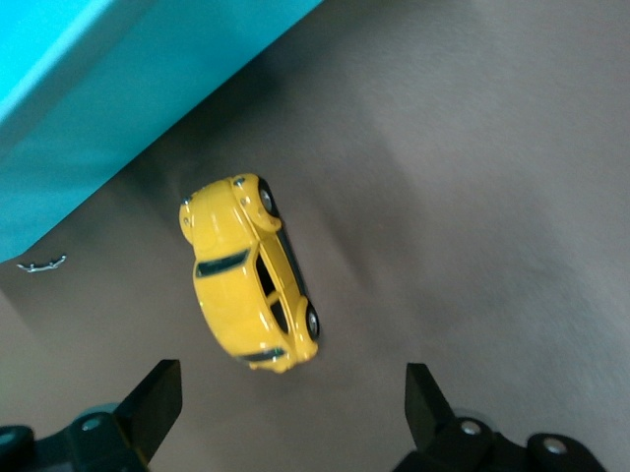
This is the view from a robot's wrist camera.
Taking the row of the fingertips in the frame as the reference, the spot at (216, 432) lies below it.
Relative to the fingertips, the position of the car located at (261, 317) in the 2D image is higher.
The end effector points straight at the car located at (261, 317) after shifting 1 inch left and 1 inch up.
